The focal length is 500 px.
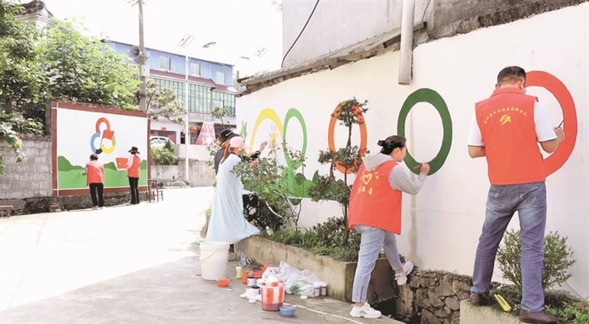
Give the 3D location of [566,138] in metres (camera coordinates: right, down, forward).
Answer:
(2.22, -0.19, 4.11)

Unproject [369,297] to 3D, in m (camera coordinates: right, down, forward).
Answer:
(0.83, 1.50, 5.59)

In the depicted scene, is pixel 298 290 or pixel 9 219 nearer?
pixel 298 290

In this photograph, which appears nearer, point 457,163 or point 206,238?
point 457,163

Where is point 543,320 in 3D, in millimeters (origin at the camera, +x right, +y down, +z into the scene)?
(1736, 1102, 3512)

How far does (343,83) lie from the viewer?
277 inches

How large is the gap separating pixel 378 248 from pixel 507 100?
1.98 metres

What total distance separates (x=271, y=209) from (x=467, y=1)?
13.8 ft

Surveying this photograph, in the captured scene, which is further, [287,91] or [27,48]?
[27,48]

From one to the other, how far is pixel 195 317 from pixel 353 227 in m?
1.84

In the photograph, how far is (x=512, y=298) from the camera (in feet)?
13.1

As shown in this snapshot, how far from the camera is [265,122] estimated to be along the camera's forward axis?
32.3 feet

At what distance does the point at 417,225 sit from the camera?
225 inches

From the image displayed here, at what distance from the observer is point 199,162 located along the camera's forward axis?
29.9 meters

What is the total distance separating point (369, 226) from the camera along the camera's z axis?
504 cm

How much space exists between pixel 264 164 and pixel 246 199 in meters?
1.21

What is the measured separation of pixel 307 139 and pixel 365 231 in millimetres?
3229

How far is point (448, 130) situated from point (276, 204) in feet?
11.6

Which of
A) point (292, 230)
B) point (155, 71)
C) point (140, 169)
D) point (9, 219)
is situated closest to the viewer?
point (292, 230)

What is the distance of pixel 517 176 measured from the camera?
374 centimetres

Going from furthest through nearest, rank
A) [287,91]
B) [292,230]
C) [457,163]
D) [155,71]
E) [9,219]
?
[155,71] > [9,219] > [287,91] > [292,230] > [457,163]

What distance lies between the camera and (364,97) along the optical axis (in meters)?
6.57

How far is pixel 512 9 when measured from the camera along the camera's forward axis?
4.58 meters
